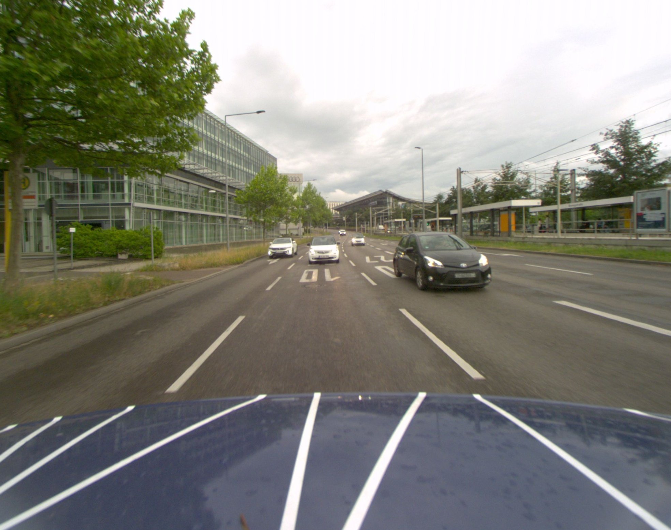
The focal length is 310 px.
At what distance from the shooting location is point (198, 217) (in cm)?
3833

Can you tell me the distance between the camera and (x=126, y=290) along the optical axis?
8.44 metres

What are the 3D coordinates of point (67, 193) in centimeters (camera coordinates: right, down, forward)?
(-2371, -624, 2553)

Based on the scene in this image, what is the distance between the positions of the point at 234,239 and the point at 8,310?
47.9m

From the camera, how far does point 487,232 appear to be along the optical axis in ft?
89.3

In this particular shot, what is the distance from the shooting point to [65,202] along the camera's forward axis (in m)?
26.1

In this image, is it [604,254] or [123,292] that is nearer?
[123,292]

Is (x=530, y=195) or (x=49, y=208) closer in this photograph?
(x=49, y=208)

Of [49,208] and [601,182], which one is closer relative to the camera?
[49,208]

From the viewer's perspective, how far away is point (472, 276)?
25.5ft

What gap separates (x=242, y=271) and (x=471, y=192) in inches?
2740

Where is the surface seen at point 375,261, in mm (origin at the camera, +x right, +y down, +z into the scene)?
(2151, -238, 17678)

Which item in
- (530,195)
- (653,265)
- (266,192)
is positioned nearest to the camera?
(653,265)

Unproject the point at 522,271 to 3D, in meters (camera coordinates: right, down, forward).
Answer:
(6.68, 0.20, 11.71)

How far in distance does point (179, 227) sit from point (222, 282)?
2839cm

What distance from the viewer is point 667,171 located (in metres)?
37.0

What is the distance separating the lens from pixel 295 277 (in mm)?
12468

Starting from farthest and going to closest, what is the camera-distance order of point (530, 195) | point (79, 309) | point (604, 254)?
point (530, 195) → point (604, 254) → point (79, 309)

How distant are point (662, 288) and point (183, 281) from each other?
48.4 ft

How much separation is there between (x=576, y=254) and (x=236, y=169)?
60.3 metres

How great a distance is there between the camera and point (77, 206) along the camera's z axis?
84.7ft

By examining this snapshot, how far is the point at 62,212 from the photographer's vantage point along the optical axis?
27248 millimetres

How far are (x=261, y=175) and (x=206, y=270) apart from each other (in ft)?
64.9
